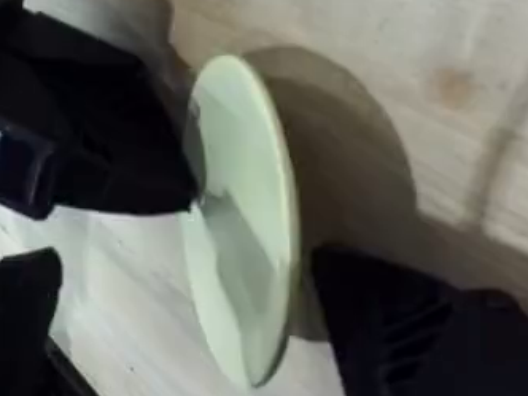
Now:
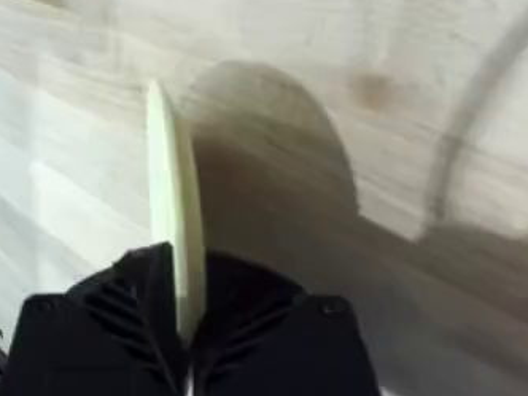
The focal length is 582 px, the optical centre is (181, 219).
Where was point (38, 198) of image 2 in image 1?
hidden
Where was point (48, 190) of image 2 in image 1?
hidden
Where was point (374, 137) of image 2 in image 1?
[448, 139]
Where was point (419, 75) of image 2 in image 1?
[509, 74]
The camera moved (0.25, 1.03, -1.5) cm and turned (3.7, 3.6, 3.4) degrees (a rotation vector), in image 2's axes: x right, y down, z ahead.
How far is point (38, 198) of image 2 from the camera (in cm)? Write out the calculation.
In image 1: hidden, so can't triangulate
Depth by eye ≈ 35.7 cm
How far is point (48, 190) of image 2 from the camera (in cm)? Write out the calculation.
In image 1: hidden, so can't triangulate
Depth by eye ≈ 34.6 cm
